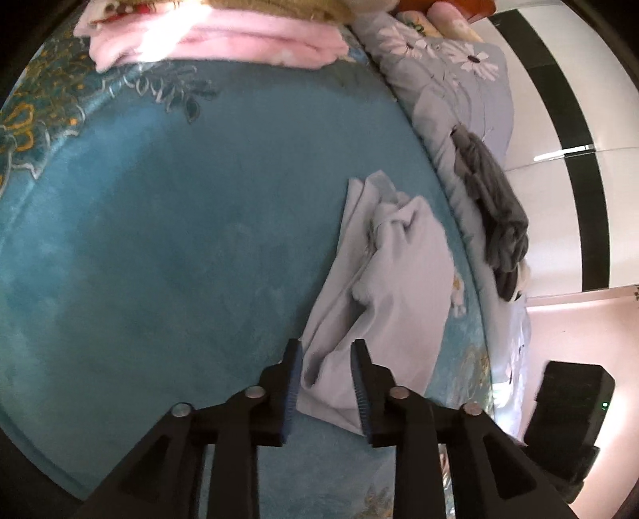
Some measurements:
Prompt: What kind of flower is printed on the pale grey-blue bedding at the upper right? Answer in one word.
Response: Daisy

Prompt: Please tell me the depth of the grey garment @ column 491, row 200 as seen from the camera. Tell me briefly.
Response: Maybe 0.376 m.

Prompt: Are the camera and the spot at column 255, row 255 less than 0.07 m apart? Return a boolean.
Response: false

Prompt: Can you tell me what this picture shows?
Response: A black two-jawed gripper reaches over a teal bedspread with a crumpled light grey garment on it, with folded fabrics, daisy-print bedding and a dark grey cloth around the edges.

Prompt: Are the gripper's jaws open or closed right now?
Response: Open

Prompt: Which is the more faraway one, the teal bedspread @ column 168, row 240 or the spot at column 490, row 124? Answer in a sentence.
Response: The spot at column 490, row 124 is the more distant one.

